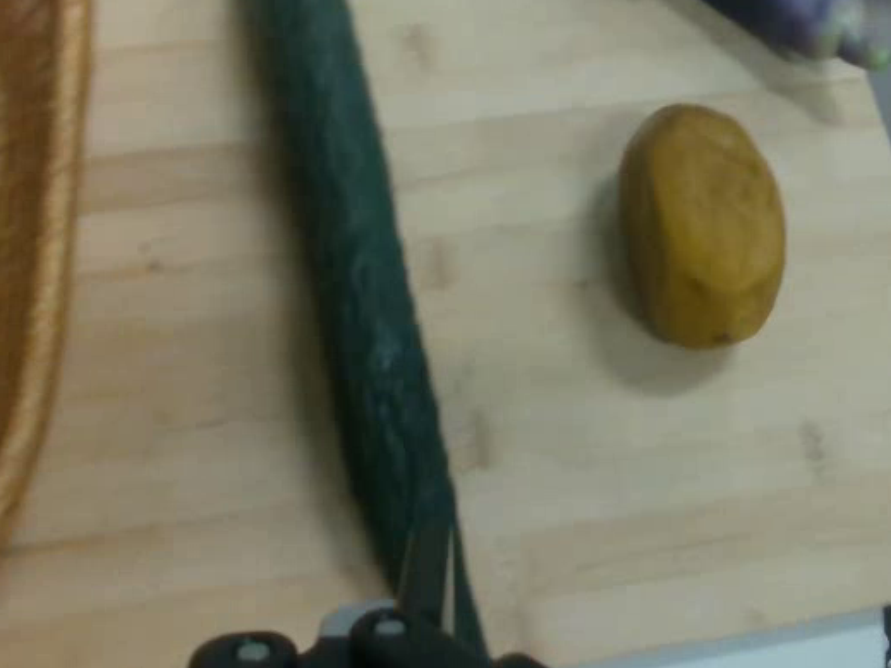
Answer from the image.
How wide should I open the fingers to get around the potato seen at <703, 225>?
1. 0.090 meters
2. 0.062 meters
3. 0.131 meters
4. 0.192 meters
2
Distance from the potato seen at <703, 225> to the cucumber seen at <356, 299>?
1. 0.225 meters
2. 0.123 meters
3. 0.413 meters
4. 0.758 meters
2
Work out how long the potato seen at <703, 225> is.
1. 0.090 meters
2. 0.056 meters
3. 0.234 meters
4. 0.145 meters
1
